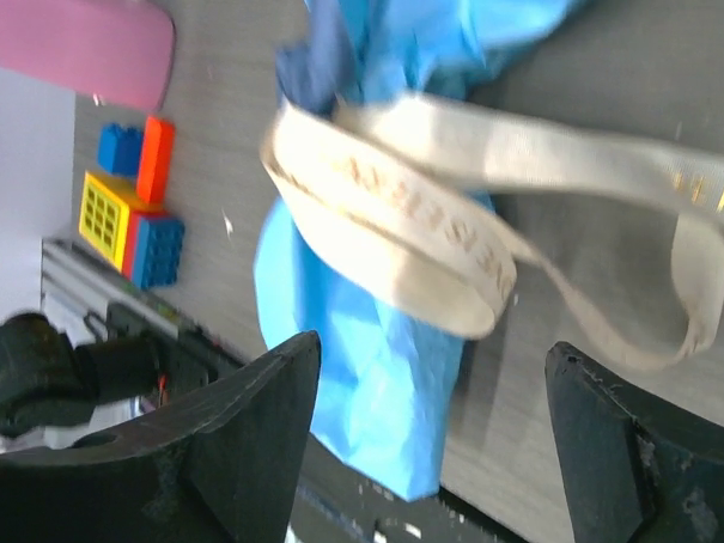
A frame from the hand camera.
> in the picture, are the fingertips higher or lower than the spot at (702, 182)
Lower
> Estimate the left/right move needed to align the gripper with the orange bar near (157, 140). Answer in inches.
left: 10.0
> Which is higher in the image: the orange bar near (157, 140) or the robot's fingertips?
The orange bar near (157, 140)
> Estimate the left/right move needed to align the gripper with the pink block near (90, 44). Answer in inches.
left: 11.1
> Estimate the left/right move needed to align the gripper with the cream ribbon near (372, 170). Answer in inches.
left: 0.9
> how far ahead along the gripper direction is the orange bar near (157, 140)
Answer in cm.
31.5
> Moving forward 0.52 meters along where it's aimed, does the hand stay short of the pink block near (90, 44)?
No
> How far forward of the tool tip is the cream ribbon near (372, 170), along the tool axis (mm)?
82
